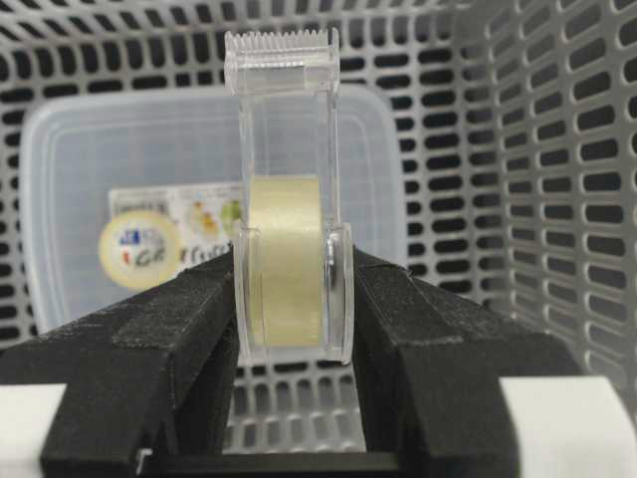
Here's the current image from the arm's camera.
Depth estimate for the surface at x=571, y=278, please.
353 mm

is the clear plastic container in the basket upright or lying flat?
lying flat

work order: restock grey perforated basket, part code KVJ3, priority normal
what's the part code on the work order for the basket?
KVJ3

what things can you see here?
a tape dispenser, a clear plastic container with stickers, a grey basket and the gripper fingers

Camera distance of the surface at x=603, y=169?
307 mm

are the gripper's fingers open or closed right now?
they're closed around the thing they're holding.

